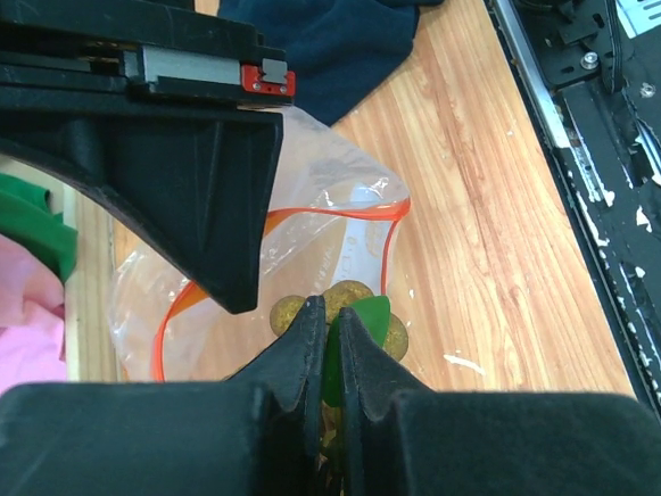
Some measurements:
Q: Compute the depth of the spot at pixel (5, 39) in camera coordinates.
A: roughly 10.1 centimetres
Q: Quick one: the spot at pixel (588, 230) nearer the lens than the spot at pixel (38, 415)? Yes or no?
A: no
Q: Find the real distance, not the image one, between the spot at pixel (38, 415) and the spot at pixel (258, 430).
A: roughly 1.7 centimetres
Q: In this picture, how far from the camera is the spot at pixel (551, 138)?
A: roughly 37.6 centimetres
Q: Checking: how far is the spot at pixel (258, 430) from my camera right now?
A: roughly 3.3 centimetres
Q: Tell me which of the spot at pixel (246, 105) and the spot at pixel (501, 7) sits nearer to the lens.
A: the spot at pixel (246, 105)
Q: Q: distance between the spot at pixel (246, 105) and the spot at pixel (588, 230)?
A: roughly 31.2 centimetres
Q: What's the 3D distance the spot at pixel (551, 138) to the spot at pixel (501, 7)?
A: roughly 14.3 centimetres
